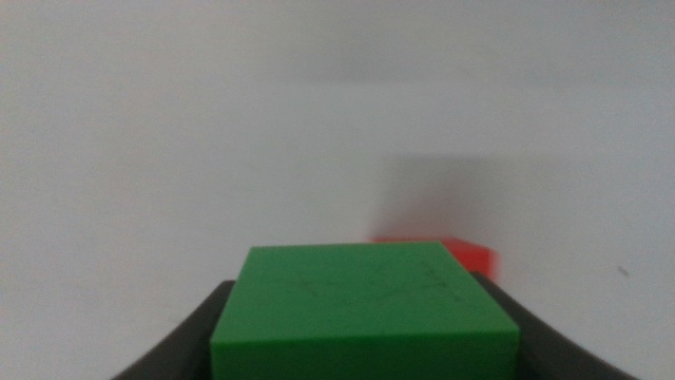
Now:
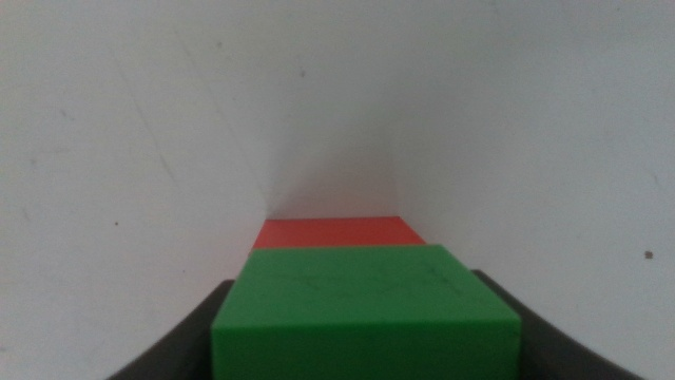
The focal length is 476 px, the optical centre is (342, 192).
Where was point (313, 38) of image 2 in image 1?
[398, 117]
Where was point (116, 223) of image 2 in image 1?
[262, 234]
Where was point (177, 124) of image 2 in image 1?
[308, 169]
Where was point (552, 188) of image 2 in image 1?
[552, 218]
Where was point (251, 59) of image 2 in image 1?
[358, 129]
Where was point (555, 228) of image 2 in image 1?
[555, 245]
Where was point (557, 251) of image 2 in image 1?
[557, 262]
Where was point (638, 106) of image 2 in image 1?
[606, 166]
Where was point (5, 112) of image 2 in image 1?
[197, 158]
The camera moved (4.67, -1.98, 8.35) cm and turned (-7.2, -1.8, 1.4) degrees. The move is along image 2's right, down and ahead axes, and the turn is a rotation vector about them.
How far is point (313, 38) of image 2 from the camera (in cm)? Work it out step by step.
Same point in image 1: (398, 117)
Lens distortion: small
With the camera's turn undone = (398, 117) rotated by (7.2, 1.8, -1.4) degrees = (412, 52)
Disparity in x = 412 − 313 = 99 px
Pixels from centre = 412 − 342 = 70 px
Depth = (focal length × move right − pixels from centre × move ahead) / disparity = (476 × 4.67 − 70 × 8.35) / 99 = (2222.92 − 584.5) / 99 = 1638.42 / 99 = 16.5 cm
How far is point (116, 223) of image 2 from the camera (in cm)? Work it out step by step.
Same point in image 1: (262, 234)
Lens distortion: small
With the camera's turn undone = (262, 234) rotated by (7.2, 1.8, -1.4) degrees = (278, 176)
Disparity in x = 278 − 116 = 162 px
Pixels from centre = 278 − 342 = -64 px
Depth = (focal length × move right − pixels from centre × move ahead) / disparity = (476 × 4.67 − (-64) × 8.35) / 162 = (2222.92 − (-534.4)) / 162 = 2757.32 / 162 = 17.0 cm
